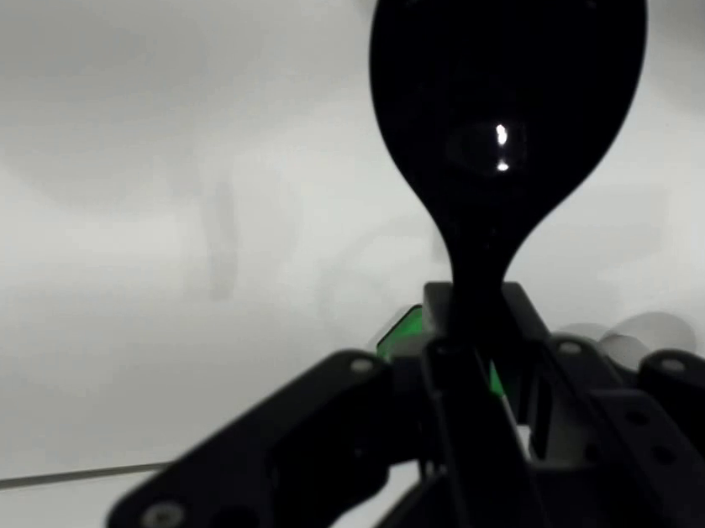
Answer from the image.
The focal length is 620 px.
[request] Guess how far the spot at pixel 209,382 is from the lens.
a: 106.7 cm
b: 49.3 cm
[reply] b: 49.3 cm
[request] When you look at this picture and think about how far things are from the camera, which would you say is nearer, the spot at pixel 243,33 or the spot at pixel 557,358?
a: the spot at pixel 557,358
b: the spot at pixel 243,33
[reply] a: the spot at pixel 557,358
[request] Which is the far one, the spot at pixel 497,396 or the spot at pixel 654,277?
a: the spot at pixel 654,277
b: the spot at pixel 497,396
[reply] a: the spot at pixel 654,277
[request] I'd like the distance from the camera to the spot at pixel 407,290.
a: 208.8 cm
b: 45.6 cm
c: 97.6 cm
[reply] b: 45.6 cm
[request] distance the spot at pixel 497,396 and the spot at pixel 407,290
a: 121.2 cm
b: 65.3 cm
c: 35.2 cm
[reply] c: 35.2 cm
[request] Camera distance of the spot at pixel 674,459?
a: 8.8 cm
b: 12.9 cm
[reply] a: 8.8 cm
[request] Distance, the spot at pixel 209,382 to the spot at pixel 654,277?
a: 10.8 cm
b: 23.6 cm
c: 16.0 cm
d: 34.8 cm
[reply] d: 34.8 cm
